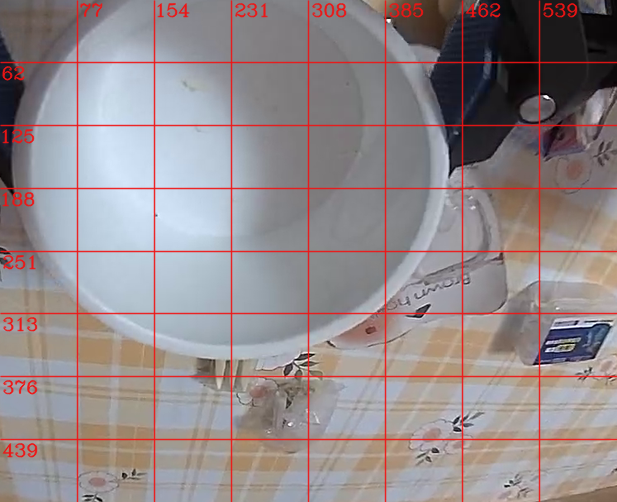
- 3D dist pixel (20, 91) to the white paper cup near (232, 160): 0.051 m
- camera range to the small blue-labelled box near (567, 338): 0.309 m
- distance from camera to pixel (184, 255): 0.119 m
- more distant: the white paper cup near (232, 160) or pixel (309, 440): Pixel (309, 440)
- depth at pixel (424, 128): 0.095 m
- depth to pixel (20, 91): 0.086 m
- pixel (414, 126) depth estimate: 0.099 m
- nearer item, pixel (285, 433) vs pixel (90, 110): Pixel (90, 110)
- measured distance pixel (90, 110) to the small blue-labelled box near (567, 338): 0.316 m
